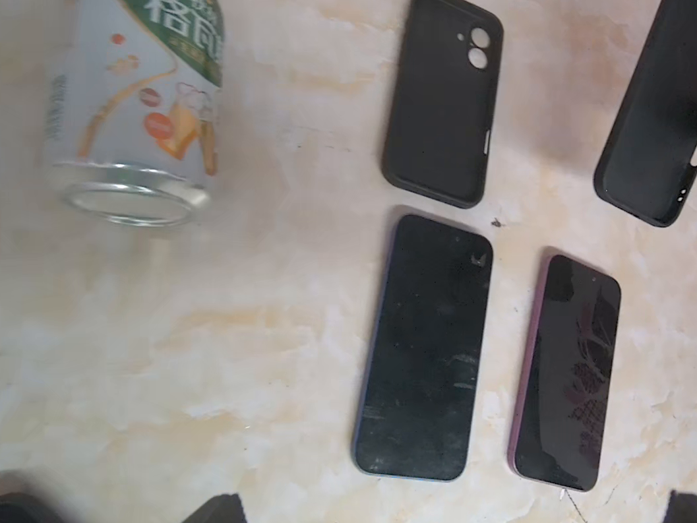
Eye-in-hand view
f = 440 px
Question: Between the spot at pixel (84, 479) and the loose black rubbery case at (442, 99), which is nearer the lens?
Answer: The spot at pixel (84, 479).

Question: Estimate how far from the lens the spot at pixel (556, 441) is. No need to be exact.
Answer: ~27 cm.

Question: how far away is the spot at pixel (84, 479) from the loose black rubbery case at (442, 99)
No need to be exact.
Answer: ~28 cm.

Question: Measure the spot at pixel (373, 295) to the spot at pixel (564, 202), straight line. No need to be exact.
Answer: ~17 cm.

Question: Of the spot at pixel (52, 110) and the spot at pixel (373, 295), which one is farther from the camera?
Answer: The spot at pixel (373, 295).

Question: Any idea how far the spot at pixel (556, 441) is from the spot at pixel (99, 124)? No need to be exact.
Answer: ~29 cm.

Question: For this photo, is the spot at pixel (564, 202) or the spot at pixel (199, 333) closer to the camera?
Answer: The spot at pixel (199, 333).

